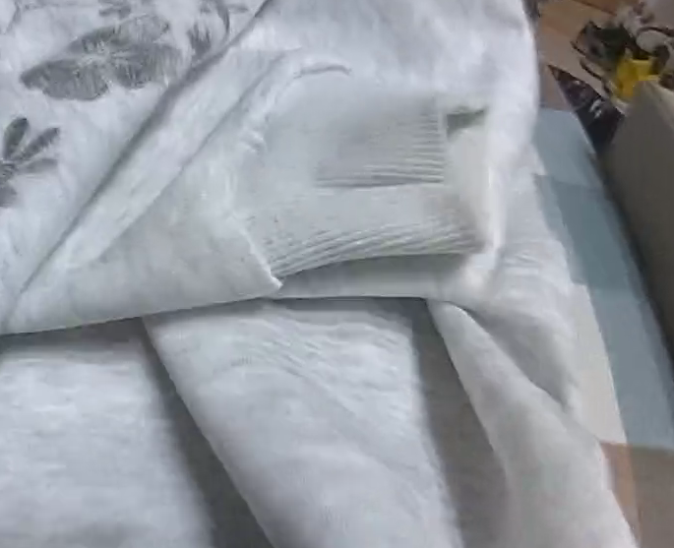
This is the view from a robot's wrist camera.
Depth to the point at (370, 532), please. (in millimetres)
102 mm

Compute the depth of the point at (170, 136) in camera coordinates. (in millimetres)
151 mm

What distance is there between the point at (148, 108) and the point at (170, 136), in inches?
0.5 in

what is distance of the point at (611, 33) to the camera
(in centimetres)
144.5 cm

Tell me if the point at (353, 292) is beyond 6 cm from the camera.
yes

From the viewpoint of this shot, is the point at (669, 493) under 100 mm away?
no

